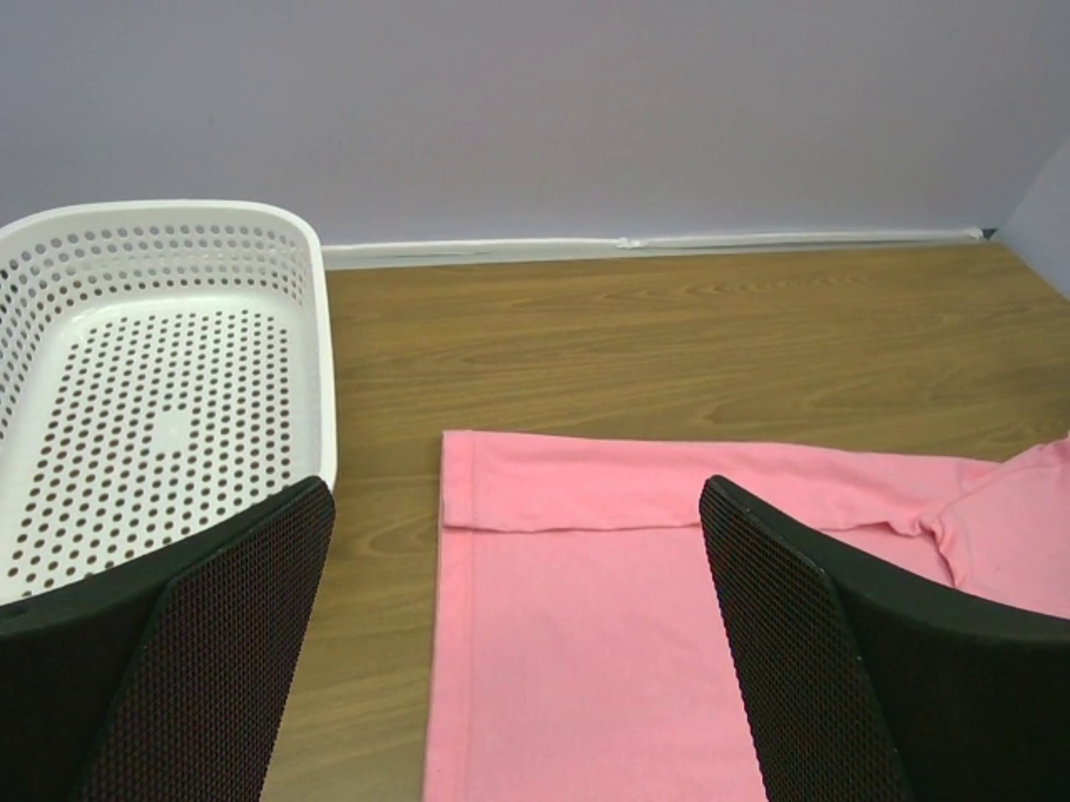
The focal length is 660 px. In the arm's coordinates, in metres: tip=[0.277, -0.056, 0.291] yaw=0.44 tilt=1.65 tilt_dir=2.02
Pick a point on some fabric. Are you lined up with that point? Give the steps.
Fabric: pixel (585, 677)
Spot straight below the gripper: (462, 794)
Gap right in the image ≈ 0.071 m
Gap up in the image ≈ 0.067 m
Image right, in the arm's axes = (cos(yaw), sin(yaw)) = (cos(0.44), sin(0.44)) = (0.905, 0.426)
Image up, in the arm's axes = (-sin(yaw), cos(yaw)) = (-0.426, 0.905)
Move = gap right · image right + gap up · image up = 0.071 · (0.905, 0.426) + 0.067 · (-0.426, 0.905) = (0.036, 0.091) m
Target = tip + move = (0.277, -0.056) + (0.036, 0.091) = (0.313, 0.035) m
Length of the move = √(0.036² + 0.091²) = 0.098 m
Lined up (within 0.02 m)? 0.098 ≥ 0.02, so no
